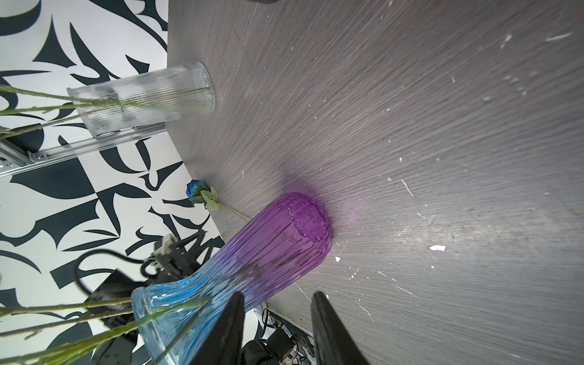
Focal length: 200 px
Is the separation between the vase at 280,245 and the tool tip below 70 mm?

No

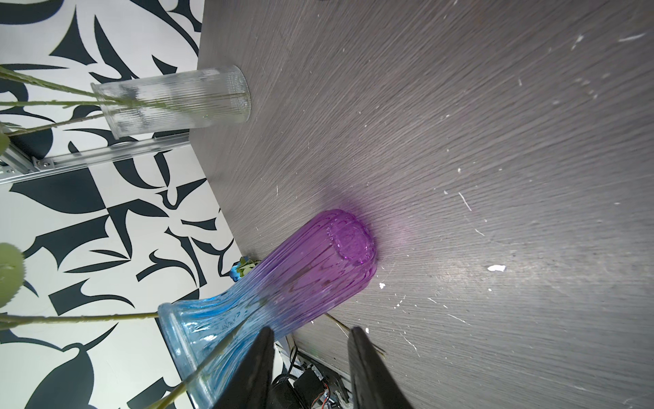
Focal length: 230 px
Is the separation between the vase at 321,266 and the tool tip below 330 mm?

Yes

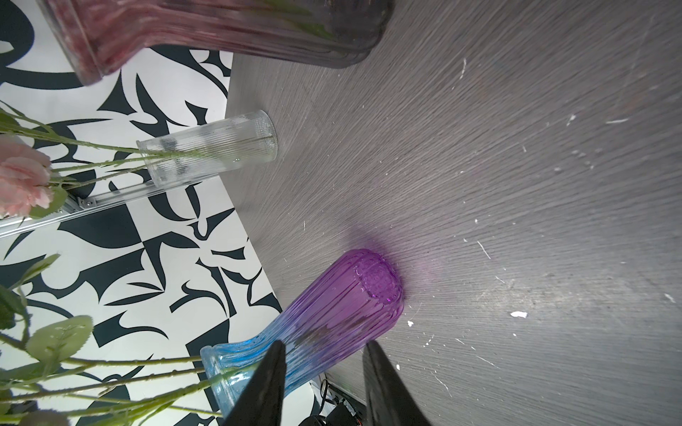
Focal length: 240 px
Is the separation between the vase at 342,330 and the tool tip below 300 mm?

Yes

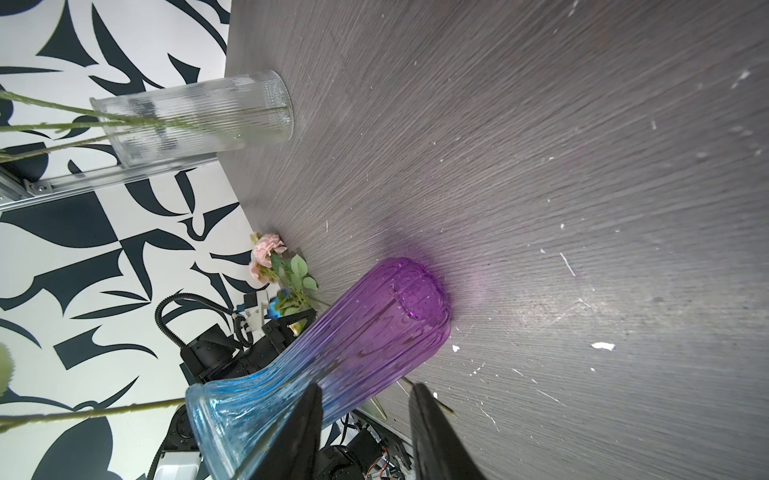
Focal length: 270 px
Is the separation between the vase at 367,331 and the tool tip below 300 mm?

Yes

